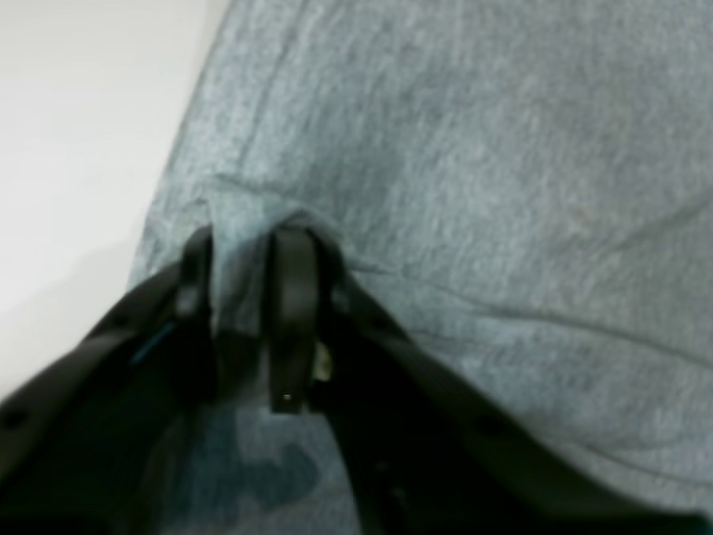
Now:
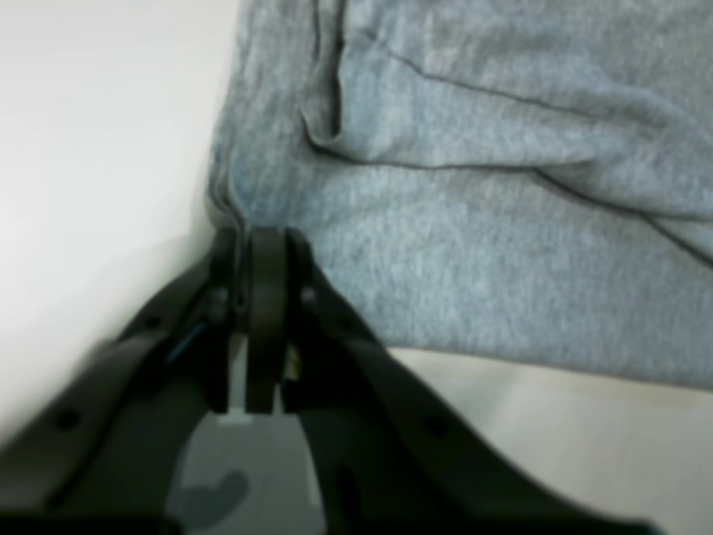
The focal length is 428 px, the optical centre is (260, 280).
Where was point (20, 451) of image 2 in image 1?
on the gripper
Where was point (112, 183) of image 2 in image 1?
out of view
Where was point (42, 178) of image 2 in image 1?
out of view
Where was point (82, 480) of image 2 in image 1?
on the gripper
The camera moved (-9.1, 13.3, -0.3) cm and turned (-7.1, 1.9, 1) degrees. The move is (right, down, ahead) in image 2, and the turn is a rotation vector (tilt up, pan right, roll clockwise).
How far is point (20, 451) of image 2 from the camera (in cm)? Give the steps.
In image 1: it moves with the camera, so can't triangulate
Depth by eye ≈ 5.8 cm
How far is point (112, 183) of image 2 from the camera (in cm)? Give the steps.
In image 1: out of view, so can't triangulate
Depth by eye ≈ 14.4 cm
